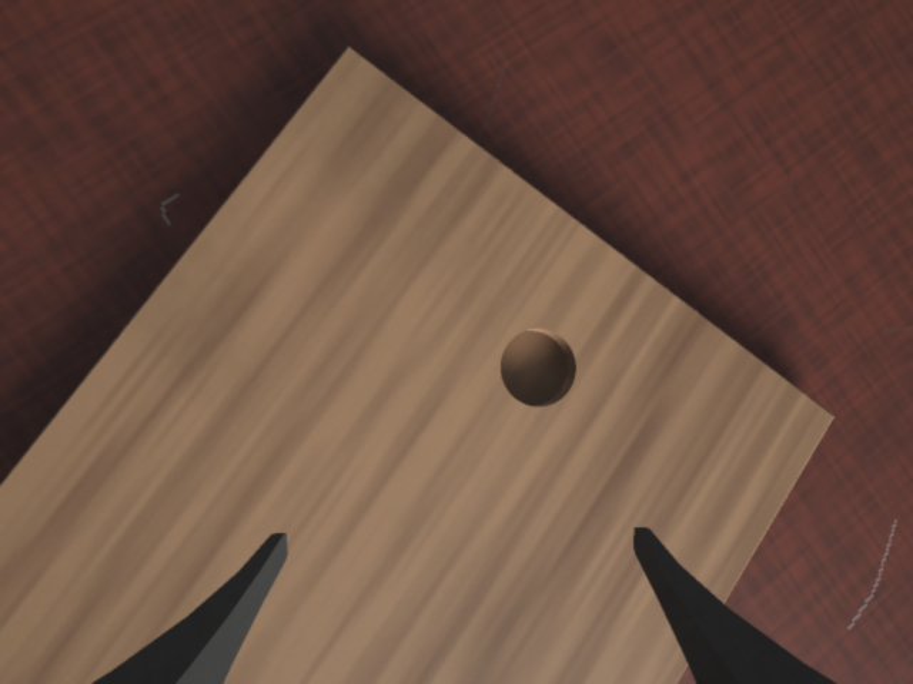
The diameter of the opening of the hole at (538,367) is 18 mm.
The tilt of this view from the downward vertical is 10 degrees.
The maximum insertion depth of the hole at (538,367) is 6 mm.
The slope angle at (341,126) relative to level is 0 degrees.
